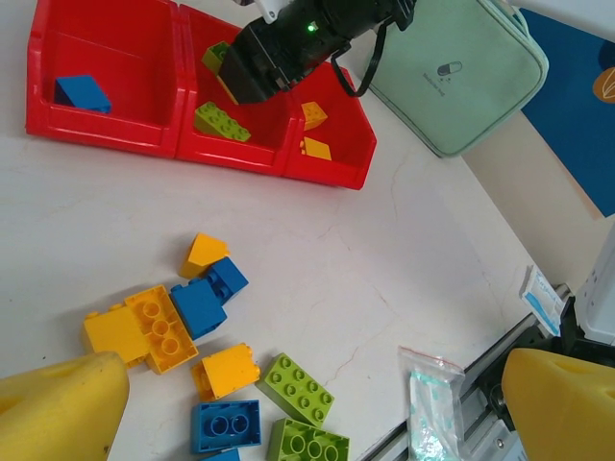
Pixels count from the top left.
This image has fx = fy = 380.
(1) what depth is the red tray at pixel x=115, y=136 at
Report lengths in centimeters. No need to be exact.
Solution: 34 centimeters
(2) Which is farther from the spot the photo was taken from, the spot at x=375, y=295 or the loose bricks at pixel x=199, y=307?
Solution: the spot at x=375, y=295
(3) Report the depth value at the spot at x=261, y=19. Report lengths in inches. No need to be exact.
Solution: 13 inches
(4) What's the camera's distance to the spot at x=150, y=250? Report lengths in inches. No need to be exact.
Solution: 13 inches
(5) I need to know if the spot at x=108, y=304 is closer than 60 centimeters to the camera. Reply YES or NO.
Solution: YES
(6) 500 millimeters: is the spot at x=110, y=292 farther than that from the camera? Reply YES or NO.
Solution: NO
